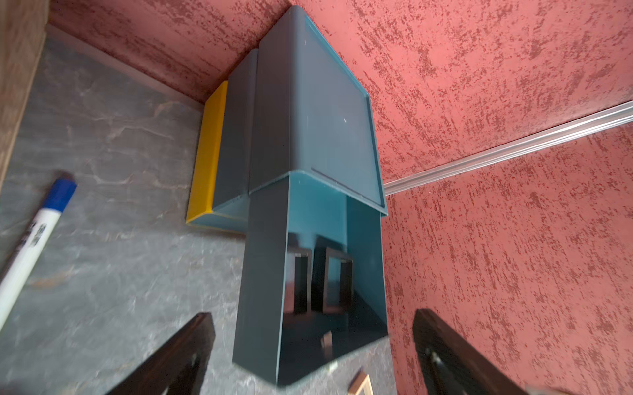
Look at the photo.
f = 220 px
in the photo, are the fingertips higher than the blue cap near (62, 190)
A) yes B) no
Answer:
B
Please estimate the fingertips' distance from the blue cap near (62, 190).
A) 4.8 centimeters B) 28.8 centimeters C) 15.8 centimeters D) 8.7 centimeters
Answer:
B
